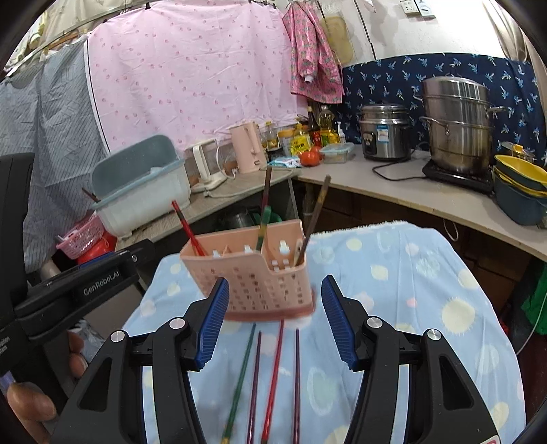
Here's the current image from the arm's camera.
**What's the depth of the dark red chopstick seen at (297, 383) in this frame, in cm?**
That's 22.4 cm.

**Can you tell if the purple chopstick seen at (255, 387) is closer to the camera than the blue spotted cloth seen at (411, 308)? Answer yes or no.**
yes

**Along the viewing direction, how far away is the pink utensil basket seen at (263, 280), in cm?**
It's about 29.3 cm away.

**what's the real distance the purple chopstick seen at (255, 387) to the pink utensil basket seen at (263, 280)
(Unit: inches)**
roughly 6.2 in

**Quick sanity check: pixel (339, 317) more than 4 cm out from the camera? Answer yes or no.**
yes

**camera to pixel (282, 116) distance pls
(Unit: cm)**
It's about 123.2 cm away.

